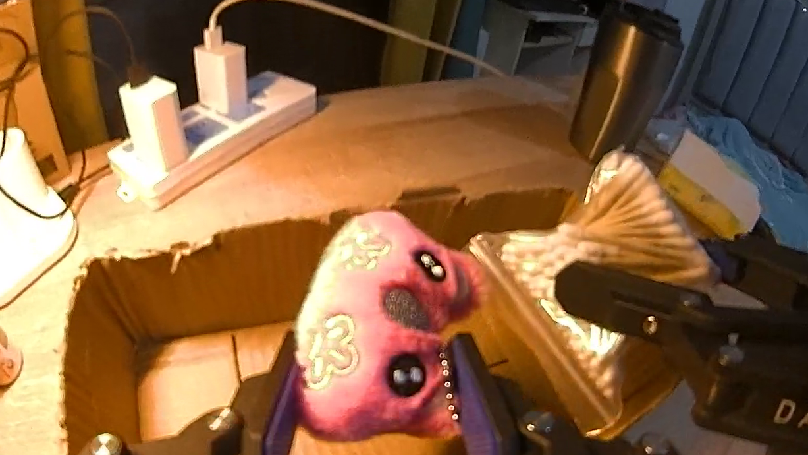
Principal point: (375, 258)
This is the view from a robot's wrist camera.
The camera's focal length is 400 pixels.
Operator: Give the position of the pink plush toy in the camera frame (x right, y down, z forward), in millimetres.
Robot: 3, 12, 110
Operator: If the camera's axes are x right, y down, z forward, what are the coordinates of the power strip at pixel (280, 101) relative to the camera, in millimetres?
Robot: -84, -127, 338
